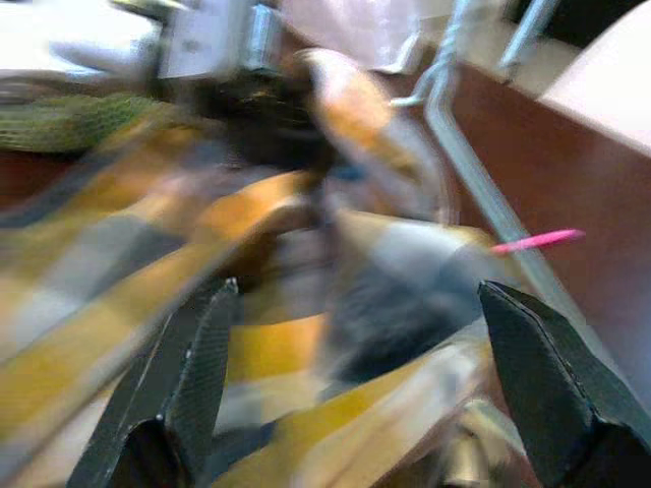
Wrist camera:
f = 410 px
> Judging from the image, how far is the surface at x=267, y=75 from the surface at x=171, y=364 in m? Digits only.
0.201
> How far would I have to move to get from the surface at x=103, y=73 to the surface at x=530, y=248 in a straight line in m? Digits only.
0.361
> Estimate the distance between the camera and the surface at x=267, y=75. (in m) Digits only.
0.239
